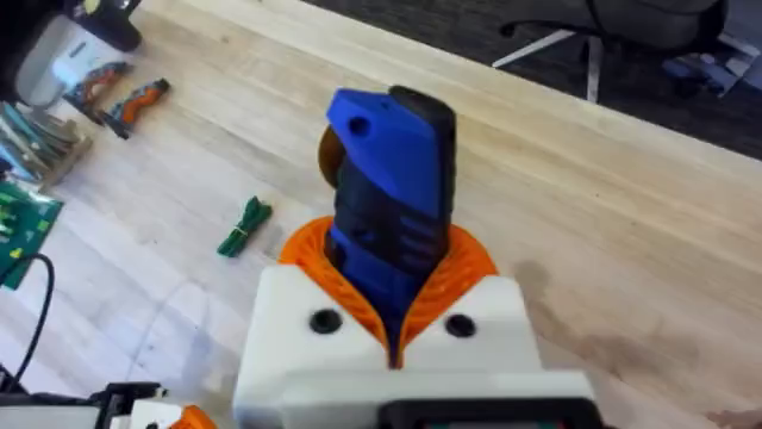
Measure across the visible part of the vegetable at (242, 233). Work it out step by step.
True size ≈ 9.3 cm
Edges: (228, 257), (262, 202)
Size in pixels = √((262 - 228)² + (257 - 202)²) = 65 px
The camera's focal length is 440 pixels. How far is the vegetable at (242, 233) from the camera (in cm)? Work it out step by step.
Depth = focal length × true size / size in pixels = 440 × 9.3 / 65 = 63.0 cm
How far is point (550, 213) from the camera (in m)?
0.563
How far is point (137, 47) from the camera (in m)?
0.835
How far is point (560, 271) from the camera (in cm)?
53.9
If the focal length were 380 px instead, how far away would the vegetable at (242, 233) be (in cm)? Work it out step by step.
Depth = focal length × true size / size in pixels = 380 × 9.3 / 65 = 54.4 cm
